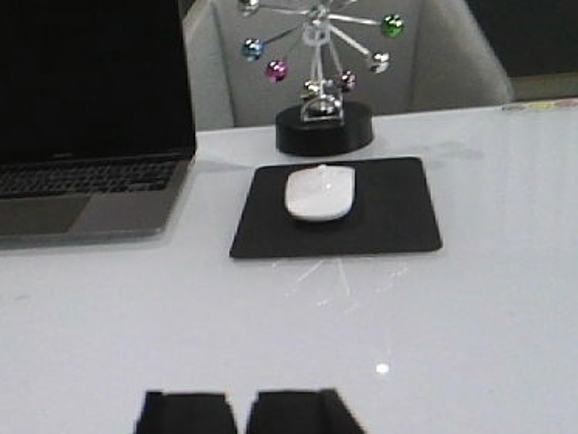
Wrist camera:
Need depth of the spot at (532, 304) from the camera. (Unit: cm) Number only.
50.4
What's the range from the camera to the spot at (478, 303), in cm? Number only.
51.1
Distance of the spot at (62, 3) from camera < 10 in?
no
